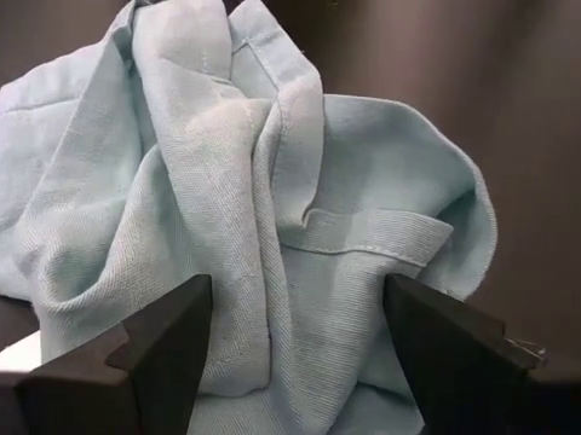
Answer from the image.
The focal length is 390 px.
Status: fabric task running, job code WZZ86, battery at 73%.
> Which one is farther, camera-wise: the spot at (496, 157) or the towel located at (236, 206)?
The spot at (496, 157)
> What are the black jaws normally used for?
Gripping objects
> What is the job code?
The job code is WZZ86.
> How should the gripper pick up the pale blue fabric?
Pinch a raised fold gently
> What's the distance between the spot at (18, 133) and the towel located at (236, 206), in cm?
10.9 centimeters
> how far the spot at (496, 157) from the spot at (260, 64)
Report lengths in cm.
10.7 centimeters
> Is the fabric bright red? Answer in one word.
No
